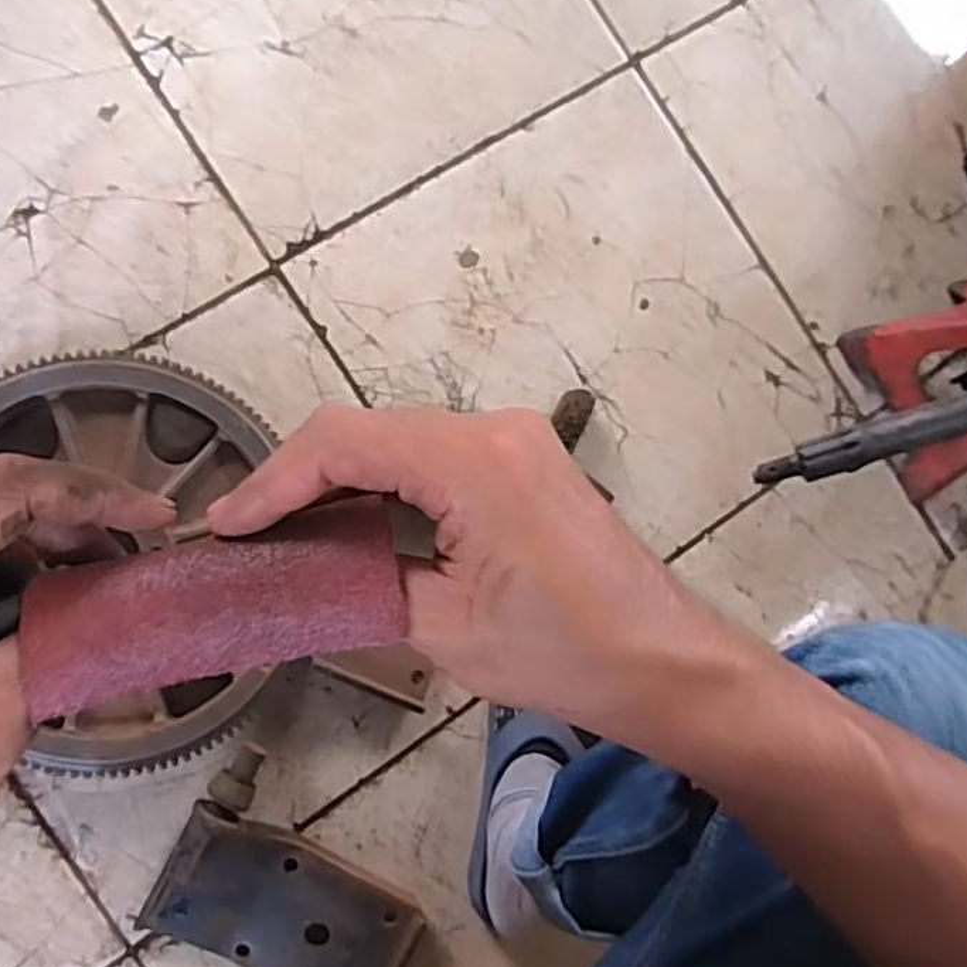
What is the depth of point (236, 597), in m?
0.22
